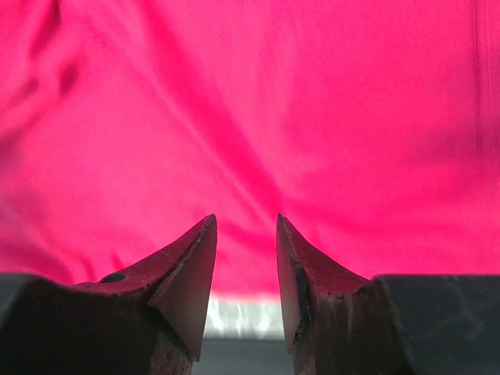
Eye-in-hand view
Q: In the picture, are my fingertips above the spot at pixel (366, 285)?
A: Yes.
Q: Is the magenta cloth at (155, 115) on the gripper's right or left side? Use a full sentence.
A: The lateral correction needed for the magenta cloth at (155, 115) is to the left.
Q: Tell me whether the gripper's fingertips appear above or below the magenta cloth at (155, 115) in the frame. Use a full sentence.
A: In the frame, the gripper's fingertips are below the magenta cloth at (155, 115).
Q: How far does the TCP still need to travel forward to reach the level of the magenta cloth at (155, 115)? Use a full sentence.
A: Projected onto the approach axis, the distance from the fingertips to the magenta cloth at (155, 115) comes to 111 millimetres.
